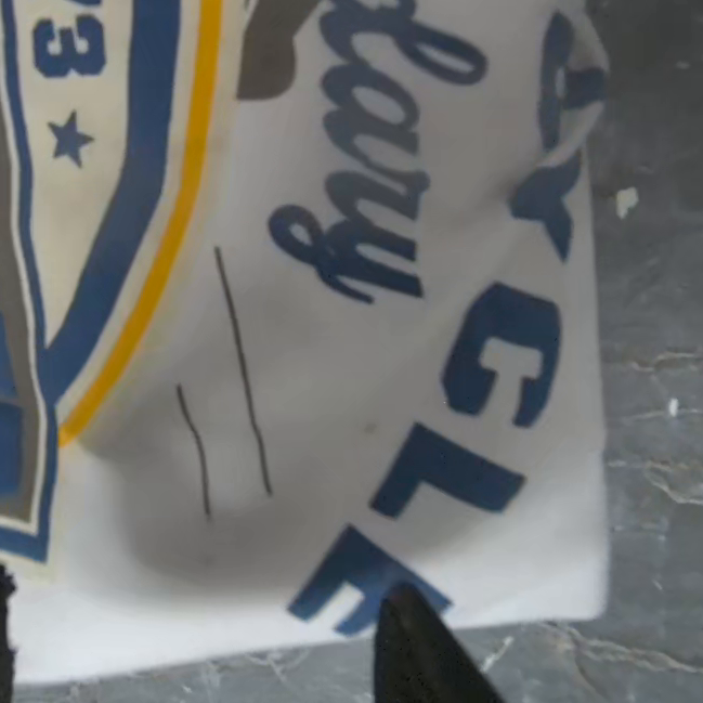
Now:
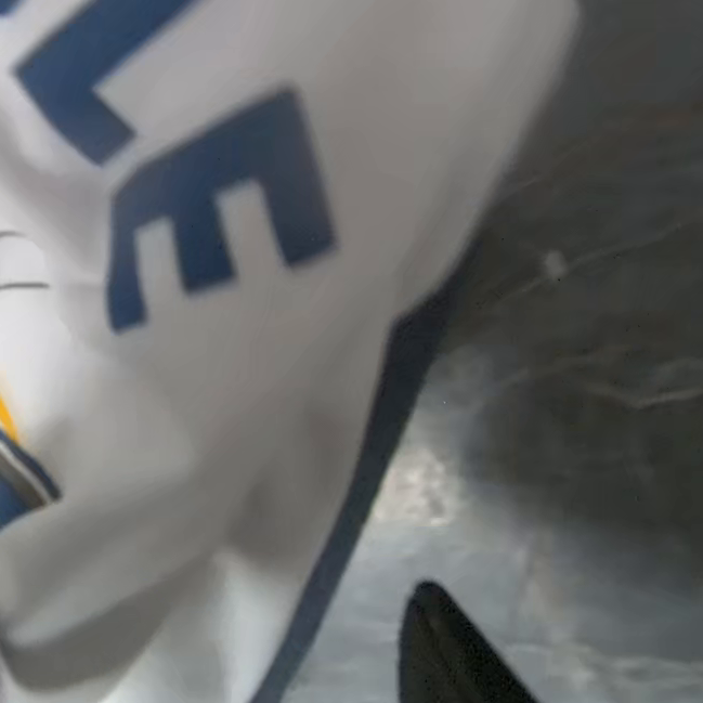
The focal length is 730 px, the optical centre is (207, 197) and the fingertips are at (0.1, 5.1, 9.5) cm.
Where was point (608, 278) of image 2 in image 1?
[698, 427]
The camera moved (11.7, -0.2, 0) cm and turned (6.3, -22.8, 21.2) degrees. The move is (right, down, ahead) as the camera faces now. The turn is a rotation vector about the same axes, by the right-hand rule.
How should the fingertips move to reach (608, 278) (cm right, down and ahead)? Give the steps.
Match in image 1: (698, 427)
Lens distortion: small
With the camera's turn undone = (698, 427) rotated by (-6.3, 22.8, -21.2) degrees = (1474, 284)
Parallax in x = 1474 - 608 = 866 px
Pixels from centre = 1474 - 207 = 1267 px
Depth = (focal length * move right - pixels from centre * move ahead) / parallax = (730 * 11.7 - 1267 * 0) / 866 = (8541 - 0) / 866 = 8541 / 866 = 9.9 cm
Right of the camera = (x - centre x) * depth / focal length = (608 - 207) * 9.9 / 730 = 5.4 cm
Down from the camera = (y - centre y) * depth / focal length = (278 - 197) * 9.9 / 730 = 1.1 cm
From the fingertips = (right, down, depth) - fingertips = (5.4, 1.1, 9.9) - (0.1, 5.1, 9.5) = (5.3, -4.0, 0.4) cm
Would the fingertips close on that exact spot? no
